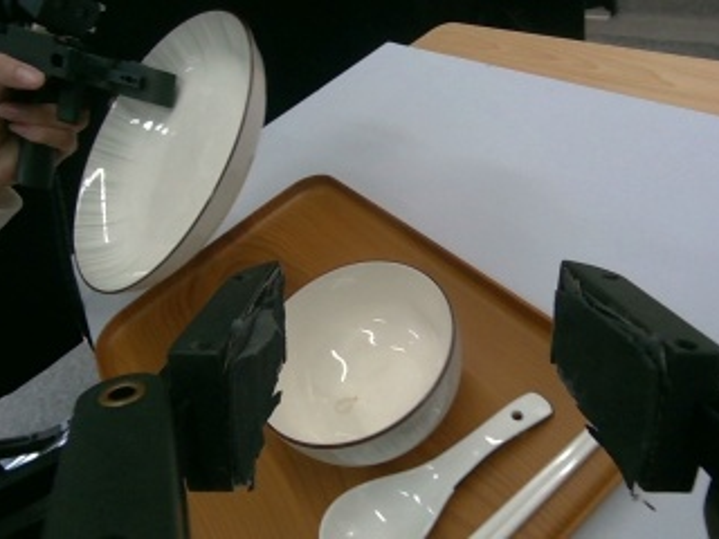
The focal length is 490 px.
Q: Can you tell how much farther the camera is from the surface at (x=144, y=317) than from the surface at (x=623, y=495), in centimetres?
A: 23.2 centimetres
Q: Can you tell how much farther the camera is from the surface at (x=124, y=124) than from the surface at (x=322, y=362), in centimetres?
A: 7.5 centimetres
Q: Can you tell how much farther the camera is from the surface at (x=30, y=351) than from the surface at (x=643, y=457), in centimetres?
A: 122.3 centimetres
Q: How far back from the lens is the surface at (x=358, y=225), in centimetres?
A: 42.3 centimetres
